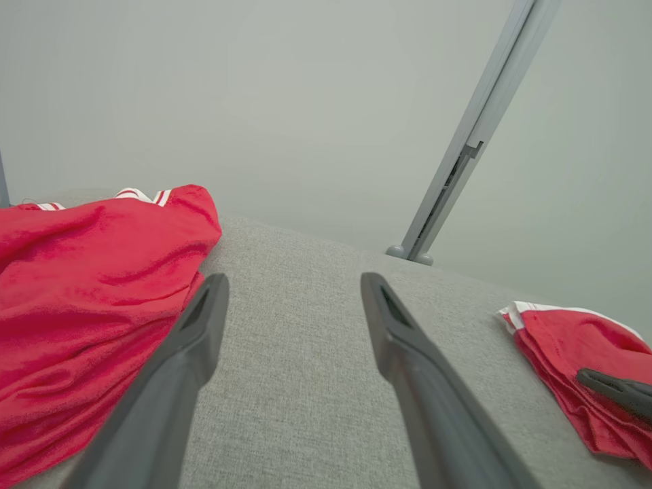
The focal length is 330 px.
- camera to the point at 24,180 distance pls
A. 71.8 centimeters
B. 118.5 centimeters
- A.
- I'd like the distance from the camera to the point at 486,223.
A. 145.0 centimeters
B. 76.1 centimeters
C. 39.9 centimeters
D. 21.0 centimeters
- B.
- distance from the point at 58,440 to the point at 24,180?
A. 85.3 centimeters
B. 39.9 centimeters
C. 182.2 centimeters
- A.
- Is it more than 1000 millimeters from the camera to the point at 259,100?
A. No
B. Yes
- A.
